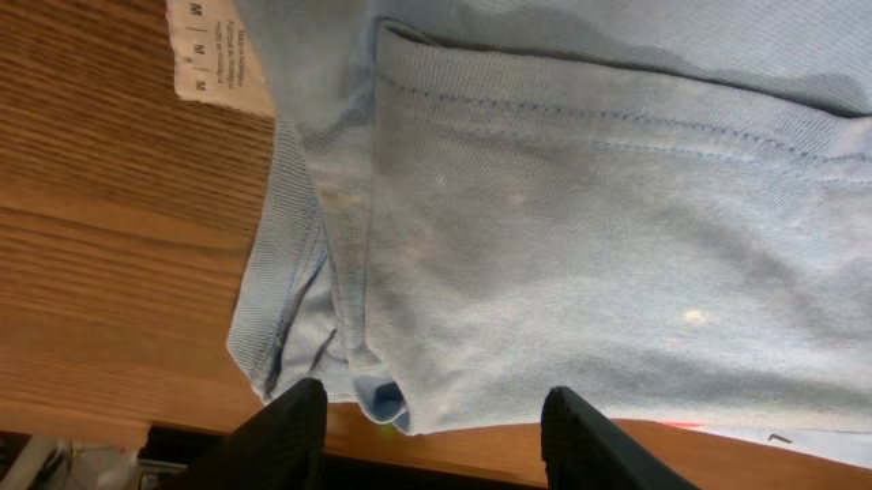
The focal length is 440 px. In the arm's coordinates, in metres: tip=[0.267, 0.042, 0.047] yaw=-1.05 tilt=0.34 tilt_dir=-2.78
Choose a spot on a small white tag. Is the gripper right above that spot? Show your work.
Small white tag: at (220, 72)
Going straight down, the gripper lands at: (445, 229)
Error right in the picture ≈ -0.054 m
Error up in the picture ≈ 0.046 m
Picture right, in the arm's axes = (cos(yaw), sin(yaw)) = (cos(-1.05), sin(-1.05)) = (0.498, -0.867)
Picture up, in the arm's axes = (-sin(yaw), cos(yaw)) = (0.867, 0.498)
Move = error right × picture right + error up × picture up = -0.054 × (0.498, -0.867) + 0.046 × (0.867, 0.498) = (0.013, 0.070) m
Target = tip + move = (0.267, 0.042) + (0.013, 0.070) = (0.280, 0.112) m
Distance to move = √(0.013² + 0.070²) = 0.071 m
Lined up (within 0.02 m)? 0.071 ≥ 0.02, so no
